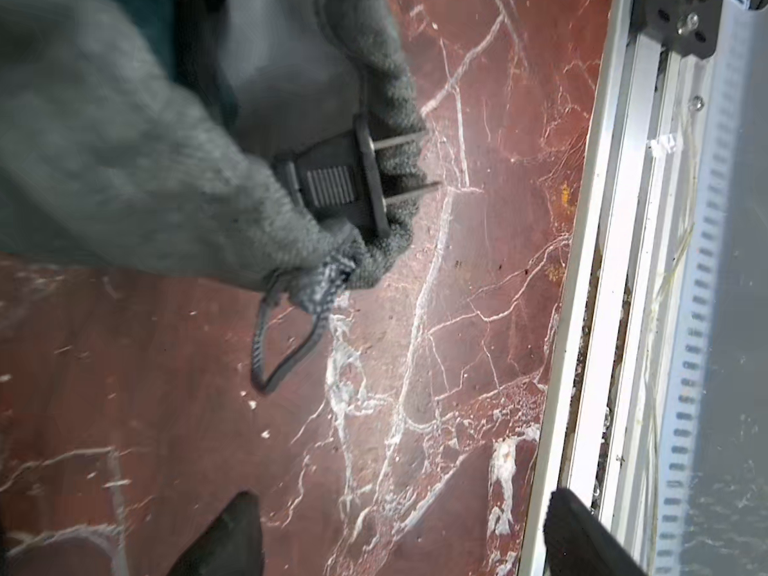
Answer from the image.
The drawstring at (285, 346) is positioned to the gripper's left.
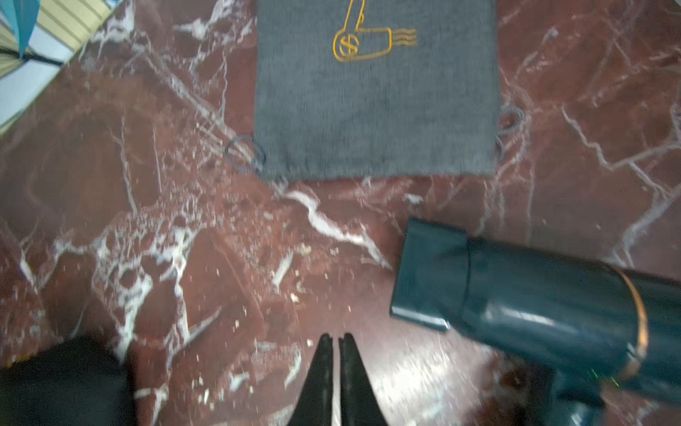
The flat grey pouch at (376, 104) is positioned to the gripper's right.
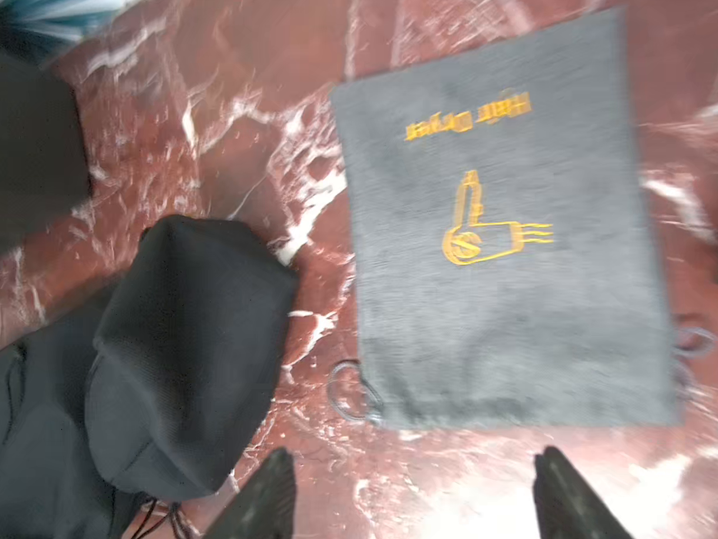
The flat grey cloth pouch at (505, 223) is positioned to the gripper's right.
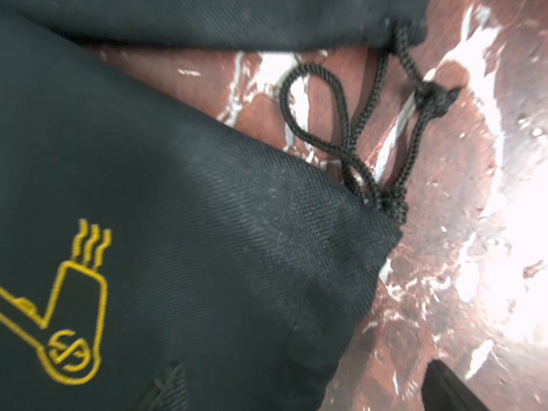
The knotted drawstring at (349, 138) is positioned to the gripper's right.
